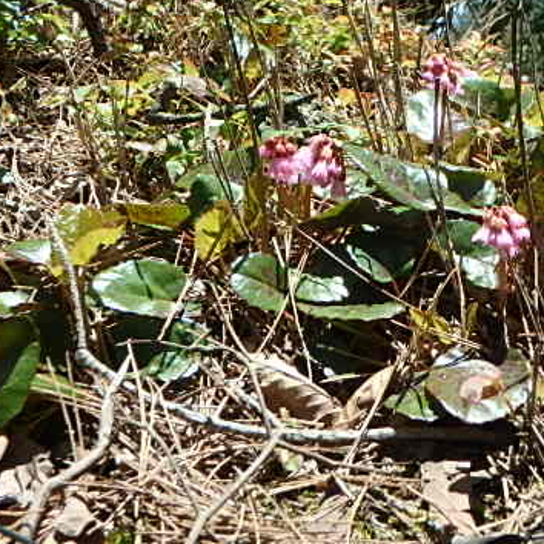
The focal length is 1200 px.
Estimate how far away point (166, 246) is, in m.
0.959
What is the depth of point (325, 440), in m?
0.803
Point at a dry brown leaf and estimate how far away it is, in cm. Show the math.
Location: (294, 392)
Endpoints: (252, 360), (337, 421)
Apparent span = √((337 − 252)² + (421 − 360)²) = 105 px
True span ≈ 7.3 cm
Depth = focal length × true span ÷ apparent span = 1200 × 7.3 ÷ 105 = 83.4 cm
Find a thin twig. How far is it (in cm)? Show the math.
Location: (251, 427)
Endpoints: (76, 326), (500, 441)
Apparent span = √((500 − 76)² + (441 − 326)²) = 439 px
True span ≈ 29.4 cm
Depth = focal length × true span ÷ apparent span = 1200 × 29.4 ÷ 439 = 80.4 cm
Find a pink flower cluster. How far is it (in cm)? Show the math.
Location: (306, 163)
Endpoints: (260, 151), (344, 172)
Apparent span = √((344 − 260)² + (172 − 151)²) = 87 px
True span ≈ 6.3 cm
Depth = focal length × true span ÷ apparent span = 1200 × 6.3 ÷ 87 = 86.9 cm
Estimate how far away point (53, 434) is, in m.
0.814
